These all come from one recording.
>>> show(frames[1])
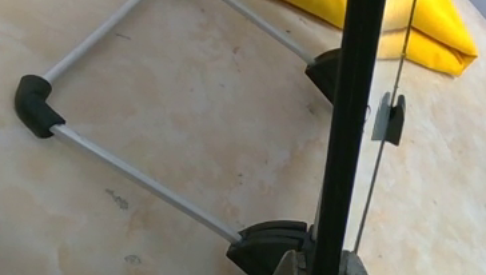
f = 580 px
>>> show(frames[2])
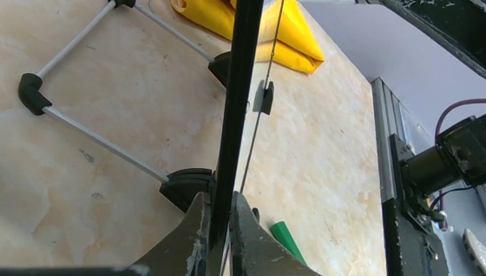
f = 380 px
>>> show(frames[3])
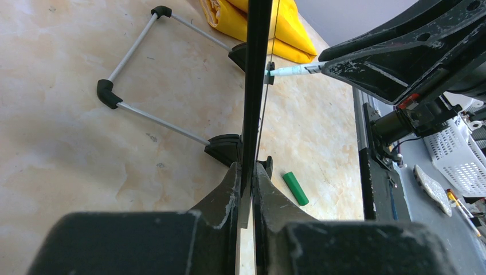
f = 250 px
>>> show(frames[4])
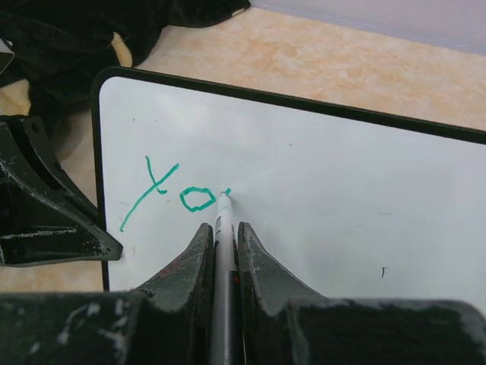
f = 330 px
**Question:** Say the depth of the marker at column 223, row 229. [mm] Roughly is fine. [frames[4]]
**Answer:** 145 millimetres

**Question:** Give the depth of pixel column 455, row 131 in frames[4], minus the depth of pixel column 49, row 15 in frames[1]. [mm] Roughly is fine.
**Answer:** -110 millimetres

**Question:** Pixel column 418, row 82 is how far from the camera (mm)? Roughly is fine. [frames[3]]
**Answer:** 221 millimetres

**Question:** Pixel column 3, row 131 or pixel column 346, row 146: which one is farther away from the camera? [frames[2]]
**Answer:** pixel column 346, row 146

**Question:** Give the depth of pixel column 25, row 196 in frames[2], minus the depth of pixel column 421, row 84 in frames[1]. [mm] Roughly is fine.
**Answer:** -294 millimetres

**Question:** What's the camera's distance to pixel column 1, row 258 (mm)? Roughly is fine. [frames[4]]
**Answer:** 229 millimetres

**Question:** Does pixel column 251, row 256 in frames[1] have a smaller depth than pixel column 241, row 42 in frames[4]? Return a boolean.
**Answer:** true

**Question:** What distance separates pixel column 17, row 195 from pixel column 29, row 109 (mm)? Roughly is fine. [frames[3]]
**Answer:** 57 millimetres

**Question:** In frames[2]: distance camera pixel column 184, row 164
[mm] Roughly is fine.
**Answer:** 271 millimetres

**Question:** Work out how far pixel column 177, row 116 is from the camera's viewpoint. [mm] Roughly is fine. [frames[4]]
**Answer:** 190 millimetres

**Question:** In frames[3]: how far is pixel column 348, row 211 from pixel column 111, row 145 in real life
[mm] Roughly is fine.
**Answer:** 312 millimetres

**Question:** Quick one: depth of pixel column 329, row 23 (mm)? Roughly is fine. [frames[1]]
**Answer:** 427 millimetres

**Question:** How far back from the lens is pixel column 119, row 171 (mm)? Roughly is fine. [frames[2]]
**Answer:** 227 millimetres

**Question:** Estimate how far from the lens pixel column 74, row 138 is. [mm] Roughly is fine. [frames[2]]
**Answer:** 217 millimetres

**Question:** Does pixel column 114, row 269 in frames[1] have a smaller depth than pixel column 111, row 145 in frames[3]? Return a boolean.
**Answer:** false

